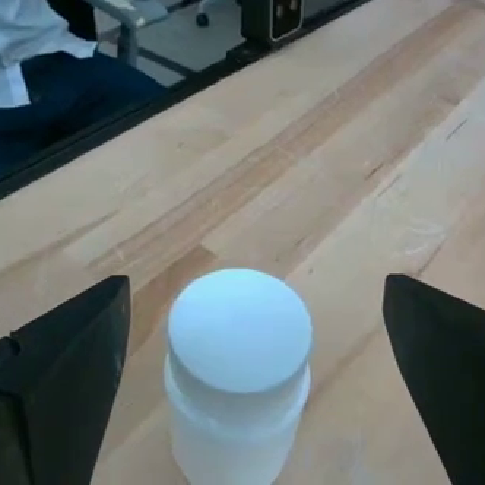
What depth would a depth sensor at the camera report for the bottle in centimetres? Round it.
I'd estimate 11 cm.

